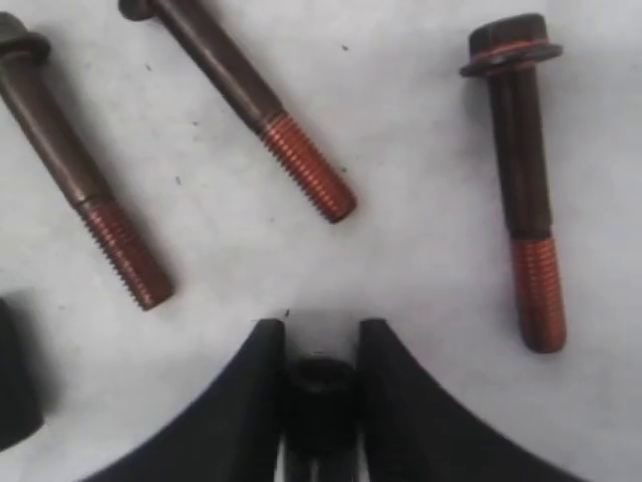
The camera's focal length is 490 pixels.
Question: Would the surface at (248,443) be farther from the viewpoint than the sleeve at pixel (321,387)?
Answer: no

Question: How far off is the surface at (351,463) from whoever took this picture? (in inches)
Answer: 4.1 in, roughly.

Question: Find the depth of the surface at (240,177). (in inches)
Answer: Around 4.7 in.

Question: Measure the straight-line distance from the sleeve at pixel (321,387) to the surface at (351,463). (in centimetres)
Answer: 1.9 cm

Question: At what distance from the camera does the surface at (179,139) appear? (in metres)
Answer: 0.119 m.

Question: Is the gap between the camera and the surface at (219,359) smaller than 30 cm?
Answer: yes

